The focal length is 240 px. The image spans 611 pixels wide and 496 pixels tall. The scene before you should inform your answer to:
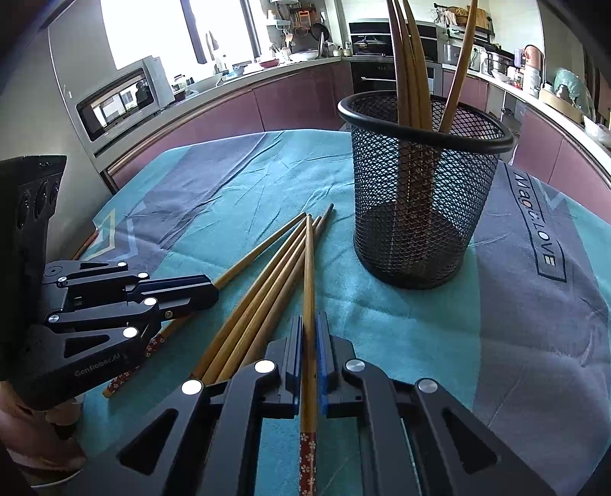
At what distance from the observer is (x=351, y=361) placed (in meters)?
0.08

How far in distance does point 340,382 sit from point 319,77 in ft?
6.42

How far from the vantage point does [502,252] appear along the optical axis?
0.448 feet

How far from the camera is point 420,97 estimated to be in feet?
0.34

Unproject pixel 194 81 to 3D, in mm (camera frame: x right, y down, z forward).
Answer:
(-707, -1155, 1013)

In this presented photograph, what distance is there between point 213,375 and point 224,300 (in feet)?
0.18

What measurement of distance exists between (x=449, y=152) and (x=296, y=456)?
0.15 metres

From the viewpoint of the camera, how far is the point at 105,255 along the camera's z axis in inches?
8.76

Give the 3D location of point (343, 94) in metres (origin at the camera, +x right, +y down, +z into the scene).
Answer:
(0.347, -1.623, 1.802)

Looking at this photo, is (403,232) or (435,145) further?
(403,232)

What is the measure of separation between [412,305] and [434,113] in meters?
0.12

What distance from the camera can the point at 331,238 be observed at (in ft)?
0.57

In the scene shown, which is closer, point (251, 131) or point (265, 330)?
point (265, 330)

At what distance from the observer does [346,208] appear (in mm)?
193

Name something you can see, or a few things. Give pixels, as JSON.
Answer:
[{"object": "microwave", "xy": [122, 103]}]

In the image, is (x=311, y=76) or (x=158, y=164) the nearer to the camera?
(x=158, y=164)

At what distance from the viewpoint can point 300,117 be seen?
4.246 ft

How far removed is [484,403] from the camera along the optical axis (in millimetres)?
82
